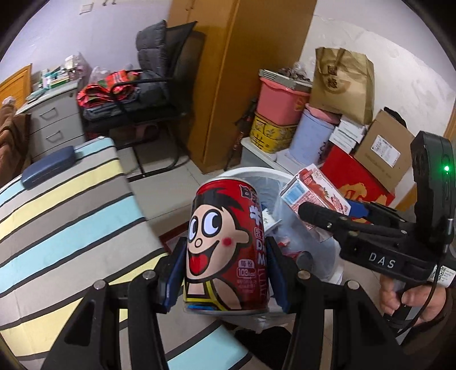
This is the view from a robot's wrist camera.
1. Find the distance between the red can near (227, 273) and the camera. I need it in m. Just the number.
0.077
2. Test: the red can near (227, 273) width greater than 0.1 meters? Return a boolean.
False
